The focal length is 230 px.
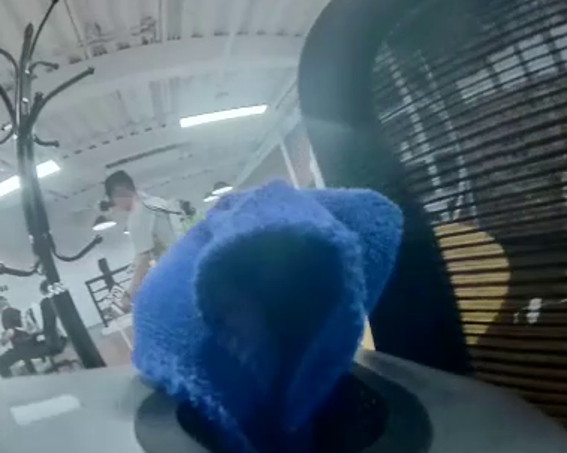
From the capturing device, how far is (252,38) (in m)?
2.189

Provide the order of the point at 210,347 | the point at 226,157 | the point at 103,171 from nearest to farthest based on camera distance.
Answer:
1. the point at 210,347
2. the point at 103,171
3. the point at 226,157

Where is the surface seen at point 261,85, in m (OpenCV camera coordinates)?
(-0.362, -2.219, 3.234)

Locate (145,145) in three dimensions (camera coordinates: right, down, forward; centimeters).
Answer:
(-256.7, -150.5, 373.5)

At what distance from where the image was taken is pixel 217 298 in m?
0.066

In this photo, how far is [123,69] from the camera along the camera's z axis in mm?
1700

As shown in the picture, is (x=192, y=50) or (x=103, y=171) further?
(x=103, y=171)

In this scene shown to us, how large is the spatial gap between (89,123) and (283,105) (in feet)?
10.043

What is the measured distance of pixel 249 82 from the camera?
3039 millimetres

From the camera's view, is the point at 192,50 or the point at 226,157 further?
the point at 226,157

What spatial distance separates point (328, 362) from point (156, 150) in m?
4.893

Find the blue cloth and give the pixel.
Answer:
(264, 314)

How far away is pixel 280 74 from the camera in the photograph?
3.041m

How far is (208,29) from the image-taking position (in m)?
1.892

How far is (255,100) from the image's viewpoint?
357.8cm

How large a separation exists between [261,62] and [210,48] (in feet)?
1.969

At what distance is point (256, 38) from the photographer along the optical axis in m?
2.212

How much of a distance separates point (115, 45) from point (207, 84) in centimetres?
148.7
